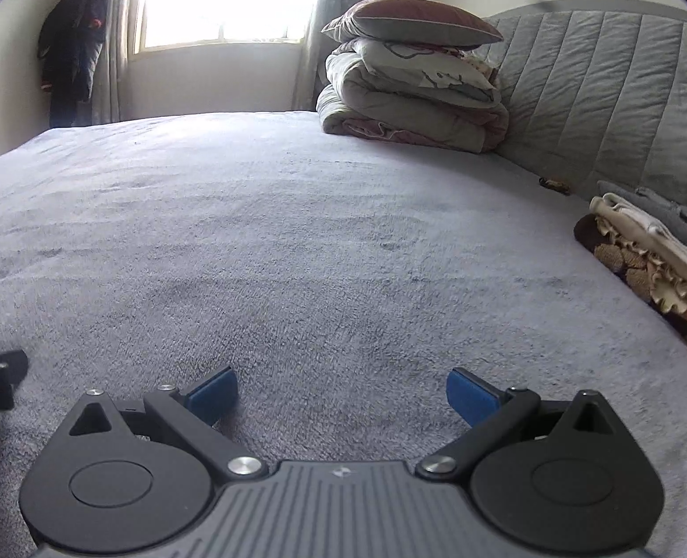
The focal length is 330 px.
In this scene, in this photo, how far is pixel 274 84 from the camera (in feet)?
6.831

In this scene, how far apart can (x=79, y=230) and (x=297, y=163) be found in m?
0.338

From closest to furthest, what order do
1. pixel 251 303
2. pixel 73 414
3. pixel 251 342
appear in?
1. pixel 73 414
2. pixel 251 342
3. pixel 251 303

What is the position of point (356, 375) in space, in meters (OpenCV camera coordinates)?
(0.006, 0.046, 0.154)

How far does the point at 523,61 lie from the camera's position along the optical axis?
78.6 centimetres

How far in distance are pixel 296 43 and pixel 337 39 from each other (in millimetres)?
1280

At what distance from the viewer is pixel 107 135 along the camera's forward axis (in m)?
0.827

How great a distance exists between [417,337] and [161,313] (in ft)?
0.497

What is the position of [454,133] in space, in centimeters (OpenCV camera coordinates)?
(31.0, -40.9, 82.5)

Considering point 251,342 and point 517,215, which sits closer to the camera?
point 251,342

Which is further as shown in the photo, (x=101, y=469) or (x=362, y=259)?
(x=362, y=259)

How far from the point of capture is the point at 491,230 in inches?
13.68

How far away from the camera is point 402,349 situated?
0.573 ft

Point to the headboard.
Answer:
[612, 101]

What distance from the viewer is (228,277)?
21.4cm

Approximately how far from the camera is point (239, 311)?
186 millimetres

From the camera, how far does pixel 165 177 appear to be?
404 mm

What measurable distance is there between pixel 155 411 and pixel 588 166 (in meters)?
0.864
